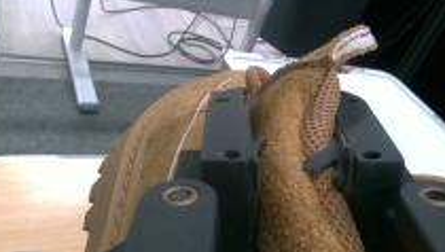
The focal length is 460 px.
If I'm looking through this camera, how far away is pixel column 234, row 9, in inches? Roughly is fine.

78 inches

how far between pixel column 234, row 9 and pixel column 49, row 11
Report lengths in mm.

774 millimeters

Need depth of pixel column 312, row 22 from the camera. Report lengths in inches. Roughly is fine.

78 inches

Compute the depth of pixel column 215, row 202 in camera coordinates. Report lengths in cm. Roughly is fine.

7 centimeters

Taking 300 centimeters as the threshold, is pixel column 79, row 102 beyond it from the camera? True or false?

false

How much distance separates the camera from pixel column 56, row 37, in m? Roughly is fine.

1.86 meters

